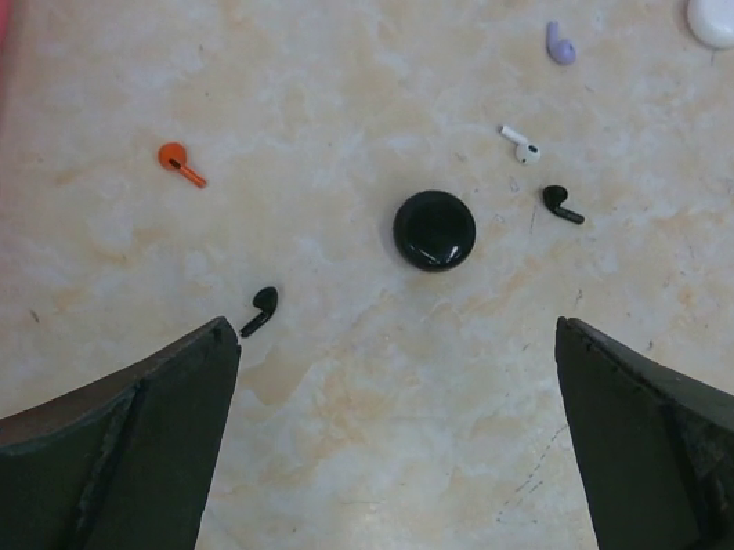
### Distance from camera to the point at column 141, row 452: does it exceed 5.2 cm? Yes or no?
yes

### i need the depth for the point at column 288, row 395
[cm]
roughly 31 cm

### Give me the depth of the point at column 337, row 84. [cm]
roughly 34 cm

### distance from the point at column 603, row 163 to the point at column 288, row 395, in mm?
roughly 248 mm

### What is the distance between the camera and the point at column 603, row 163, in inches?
roughly 14 in

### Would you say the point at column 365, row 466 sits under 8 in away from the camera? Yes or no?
no

